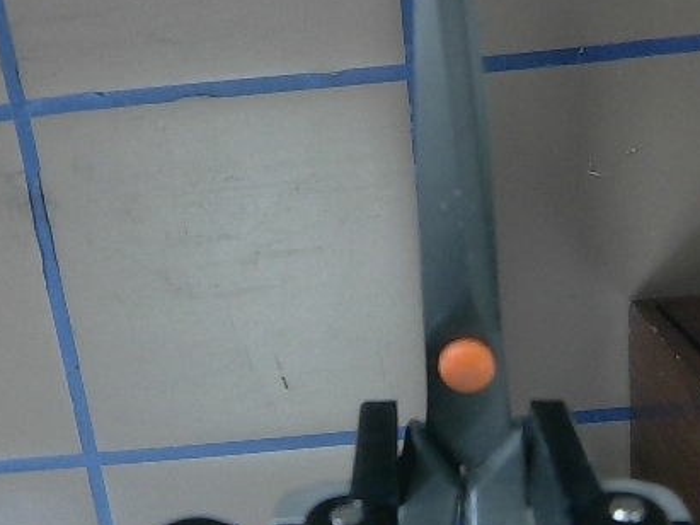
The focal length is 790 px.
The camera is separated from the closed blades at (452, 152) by 13.0 centimeters.
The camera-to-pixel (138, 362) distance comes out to 53.4 centimeters.
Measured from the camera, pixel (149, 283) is 51.8 centimeters away.
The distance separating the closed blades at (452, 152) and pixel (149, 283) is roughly 41.6 centimeters.
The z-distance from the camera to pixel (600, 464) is 53.4 centimeters.
